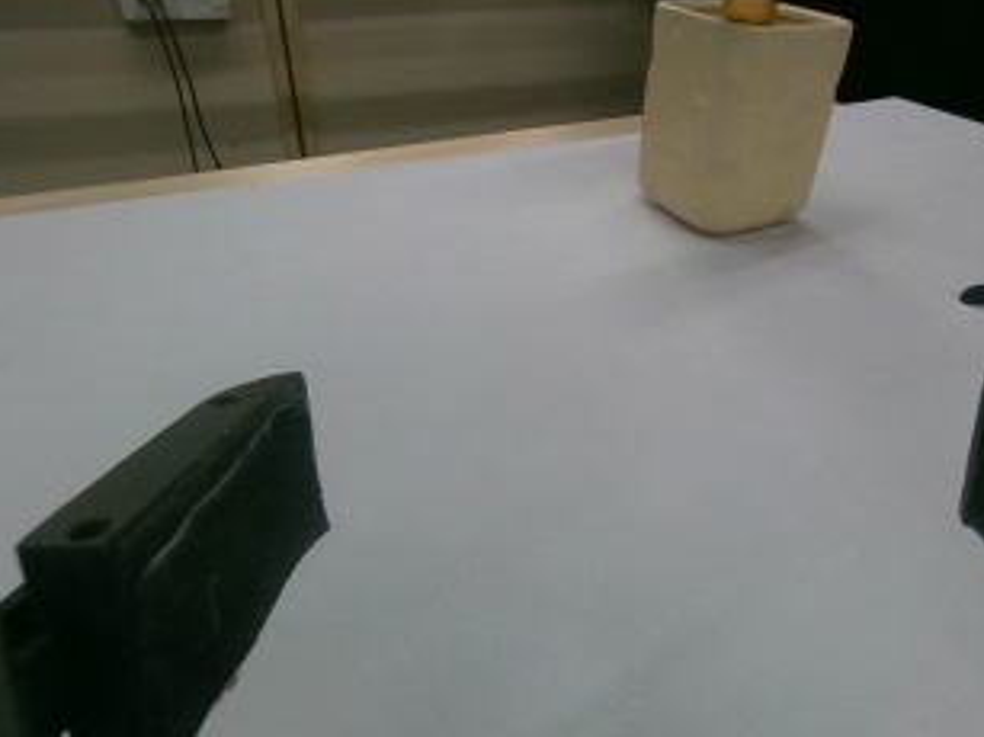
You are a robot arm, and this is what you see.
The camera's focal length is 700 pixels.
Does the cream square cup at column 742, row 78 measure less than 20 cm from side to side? yes
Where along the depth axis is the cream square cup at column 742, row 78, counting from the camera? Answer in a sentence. In camera coordinates, the cream square cup at column 742, row 78 has a depth of 32.9 cm.
